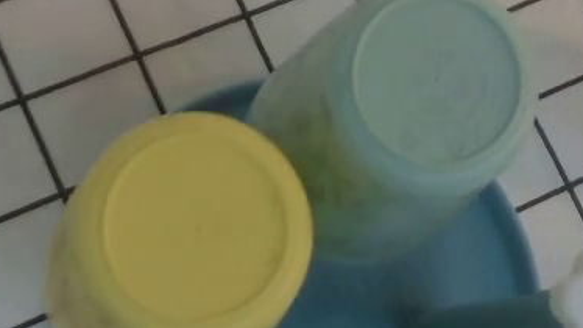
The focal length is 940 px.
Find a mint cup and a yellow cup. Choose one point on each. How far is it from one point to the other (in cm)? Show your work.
Mint cup: at (413, 114), depth ≈ 23.5 cm
Yellow cup: at (187, 241), depth ≈ 22.6 cm
Offset in the image plane ≈ 6.4 cm
Depth offset = 23.5 − 22.6 = 0.9 cm
Distance = √(offset in the image plane² + depth offset²) = √(6.4² + 0.9²) = 6.5 cm
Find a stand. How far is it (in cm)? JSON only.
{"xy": [484, 261], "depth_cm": 38.6}
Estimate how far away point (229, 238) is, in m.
0.228
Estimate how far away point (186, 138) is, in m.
0.235
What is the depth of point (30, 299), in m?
0.361
